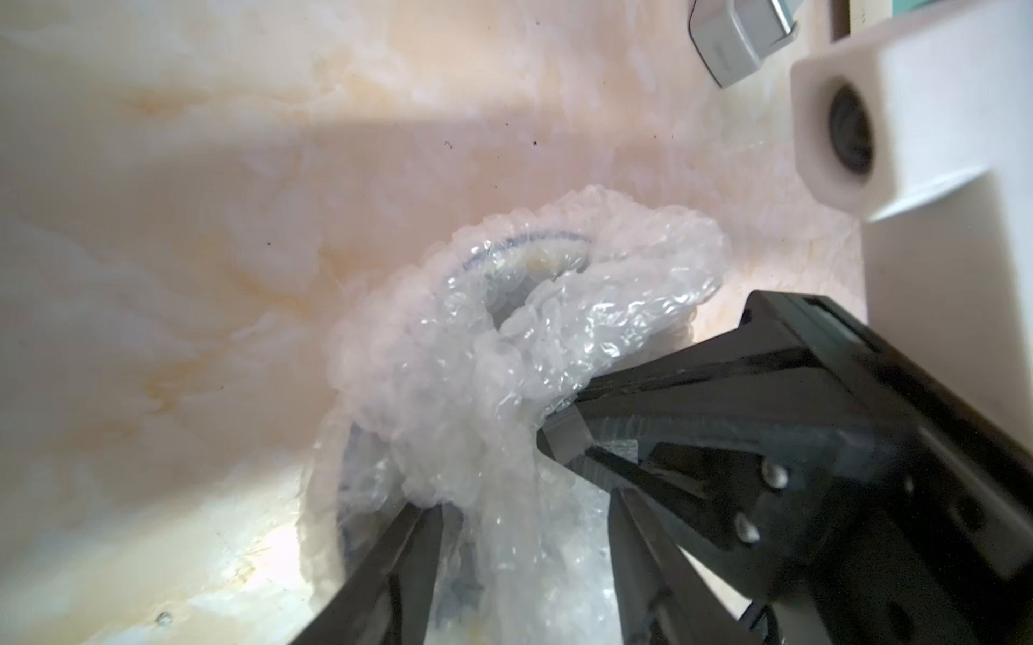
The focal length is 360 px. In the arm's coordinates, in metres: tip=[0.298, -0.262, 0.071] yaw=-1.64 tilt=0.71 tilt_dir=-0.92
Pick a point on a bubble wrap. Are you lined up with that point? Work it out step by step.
Bubble wrap: at (529, 325)
Going straight down, the gripper lands at: (440, 447)
Gap right in the image ≈ 0.007 m
Gap up in the image ≈ 0.048 m
Image right, in the arm's axes = (cos(yaw), sin(yaw)) = (cos(-1.64), sin(-1.64)) = (-0.069, -0.998)
Image up, in the arm's axes = (-sin(yaw), cos(yaw)) = (0.998, -0.069)
Move = gap right × image right + gap up × image up = 0.007 × (-0.069, -0.998) + 0.048 × (0.998, -0.069) = (0.047, -0.010) m
Goal = tip + move = (0.298, -0.262) + (0.047, -0.010) = (0.345, -0.272) m
Length of the move = √(0.047² + (-0.010)²) = 0.048 m
Lined up (within 0.02 m)? 0.048 ≥ 0.02, so no
